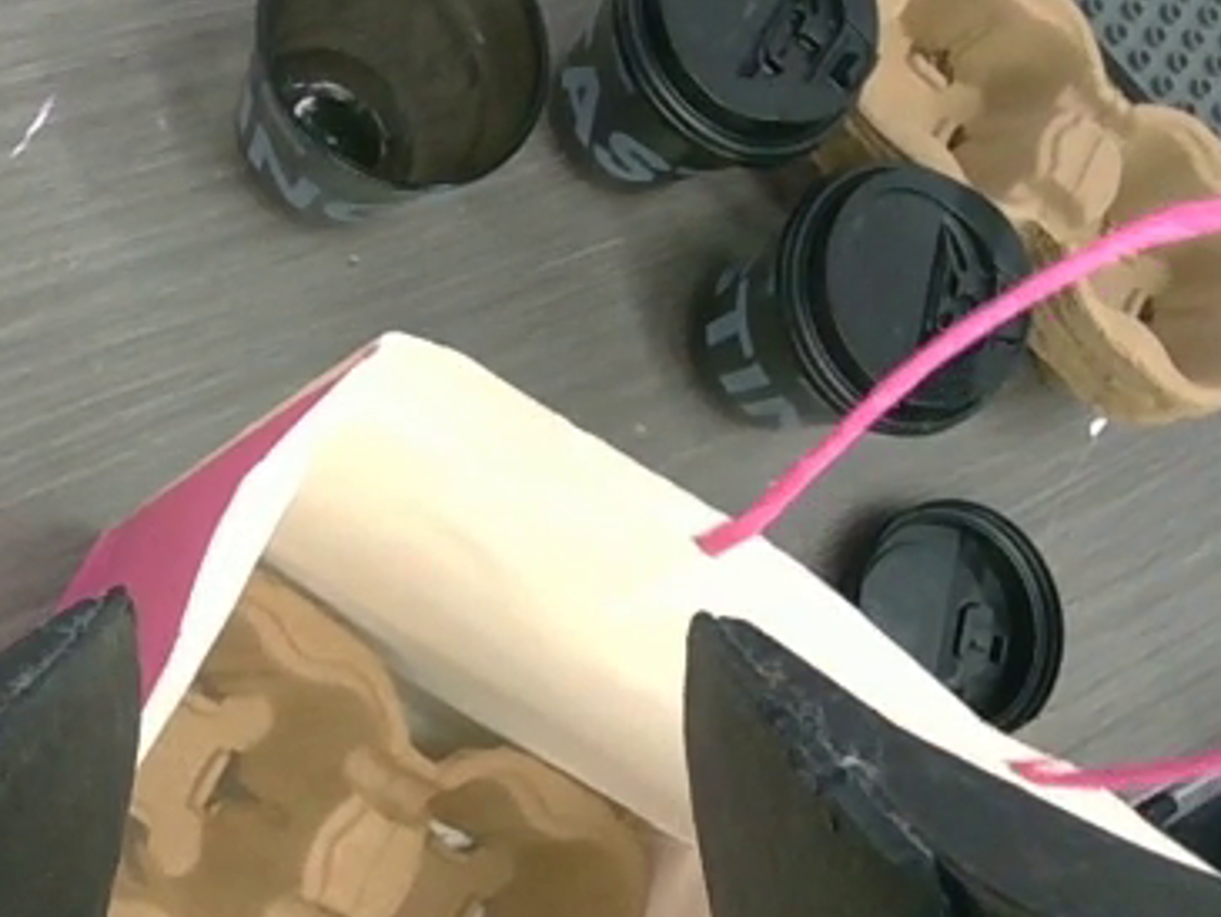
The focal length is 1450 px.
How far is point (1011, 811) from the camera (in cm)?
9.1
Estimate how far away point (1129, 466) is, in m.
0.61
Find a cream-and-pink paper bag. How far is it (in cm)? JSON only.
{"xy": [516, 550], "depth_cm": 26.8}
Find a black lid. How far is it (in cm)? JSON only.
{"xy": [958, 597], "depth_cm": 55.7}
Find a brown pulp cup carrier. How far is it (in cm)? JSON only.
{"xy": [366, 881], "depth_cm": 41.1}
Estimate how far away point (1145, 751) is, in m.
0.59
